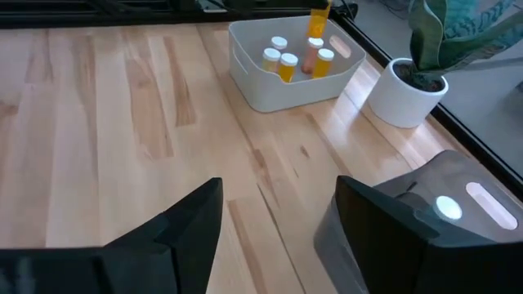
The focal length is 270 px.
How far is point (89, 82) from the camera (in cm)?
39.8
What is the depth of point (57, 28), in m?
0.47
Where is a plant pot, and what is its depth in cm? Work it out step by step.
Location: (402, 104)
Edges: (379, 79), (430, 109)
Size in the image = sqrt((430 - 379)^2 + (109 - 79)^2) = 59 px
Physical size: about 9.1 cm
Depth = focal length * physical size / size in the image = 270 * 9.1 / 59 = 41.6 cm
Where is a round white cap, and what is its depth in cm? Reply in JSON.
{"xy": [271, 53], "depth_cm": 40.6}
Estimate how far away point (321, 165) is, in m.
0.36
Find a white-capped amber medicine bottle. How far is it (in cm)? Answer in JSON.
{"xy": [289, 60], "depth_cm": 40.6}
